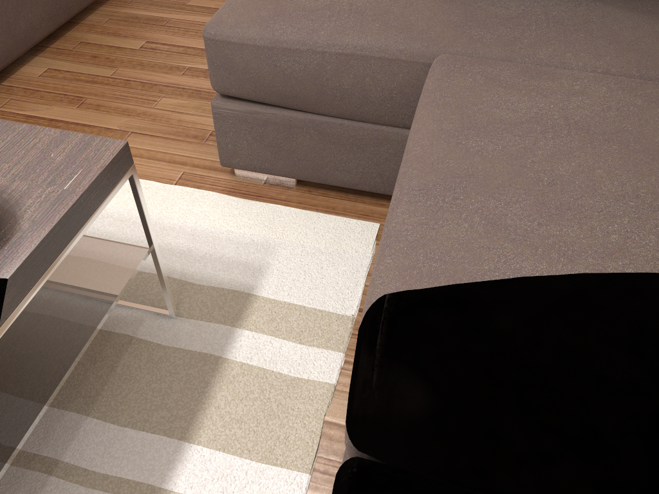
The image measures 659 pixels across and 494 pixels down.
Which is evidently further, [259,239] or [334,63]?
[259,239]

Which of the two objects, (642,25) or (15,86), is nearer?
(642,25)

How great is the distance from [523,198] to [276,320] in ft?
2.49

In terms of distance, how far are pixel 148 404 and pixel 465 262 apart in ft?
2.76

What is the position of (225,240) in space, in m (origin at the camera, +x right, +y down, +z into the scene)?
(-0.31, -0.02, 1.71)

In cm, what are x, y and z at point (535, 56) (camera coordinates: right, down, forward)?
(51, -47, 141)

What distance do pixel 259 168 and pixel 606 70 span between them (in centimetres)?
103

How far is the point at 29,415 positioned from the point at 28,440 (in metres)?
0.30

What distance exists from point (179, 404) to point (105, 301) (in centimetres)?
31

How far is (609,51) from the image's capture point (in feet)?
4.62

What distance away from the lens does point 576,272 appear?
0.87 meters

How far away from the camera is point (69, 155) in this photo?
1085 millimetres

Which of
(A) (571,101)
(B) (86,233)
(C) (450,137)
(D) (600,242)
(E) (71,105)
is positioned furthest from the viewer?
(E) (71,105)

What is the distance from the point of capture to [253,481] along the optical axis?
121cm

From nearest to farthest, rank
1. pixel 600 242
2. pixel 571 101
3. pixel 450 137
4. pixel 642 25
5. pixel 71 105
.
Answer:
pixel 600 242 < pixel 450 137 < pixel 571 101 < pixel 642 25 < pixel 71 105

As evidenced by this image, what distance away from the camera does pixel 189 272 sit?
5.32 feet

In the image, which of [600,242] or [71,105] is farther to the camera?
[71,105]

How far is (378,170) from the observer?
5.70ft

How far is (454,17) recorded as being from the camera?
1517 mm

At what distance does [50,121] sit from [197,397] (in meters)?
1.38

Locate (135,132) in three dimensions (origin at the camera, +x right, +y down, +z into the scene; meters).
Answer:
(-0.72, -0.43, 2.12)

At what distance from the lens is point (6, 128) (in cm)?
115

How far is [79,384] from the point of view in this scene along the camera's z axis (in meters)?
1.36
